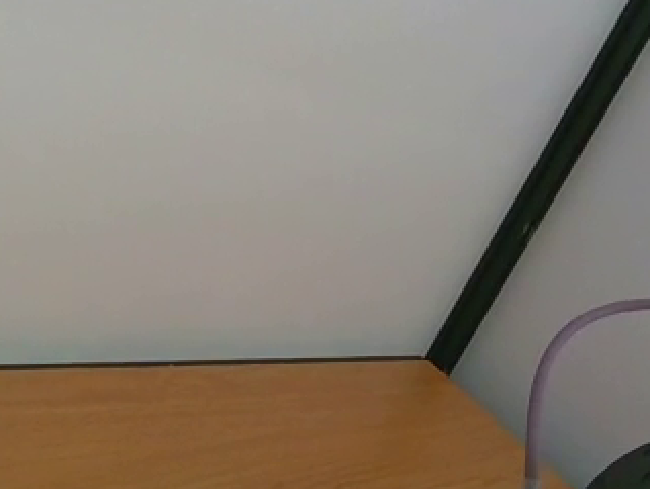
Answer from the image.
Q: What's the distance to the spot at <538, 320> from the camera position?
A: 38.6 inches
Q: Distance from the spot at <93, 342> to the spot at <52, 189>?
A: 6.5 inches
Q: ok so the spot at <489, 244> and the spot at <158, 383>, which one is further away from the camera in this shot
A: the spot at <489, 244>
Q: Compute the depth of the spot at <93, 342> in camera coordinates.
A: 27.6 inches
